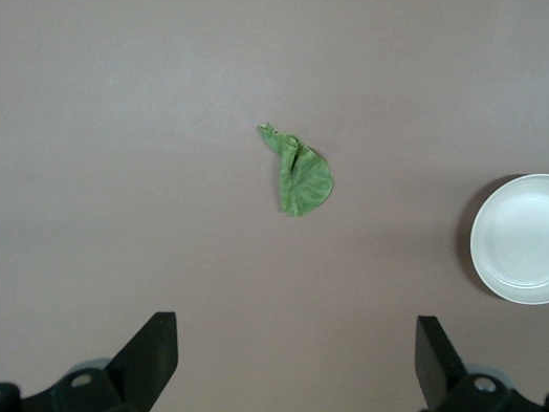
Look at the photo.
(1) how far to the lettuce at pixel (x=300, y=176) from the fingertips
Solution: 44.6 cm from the fingertips.
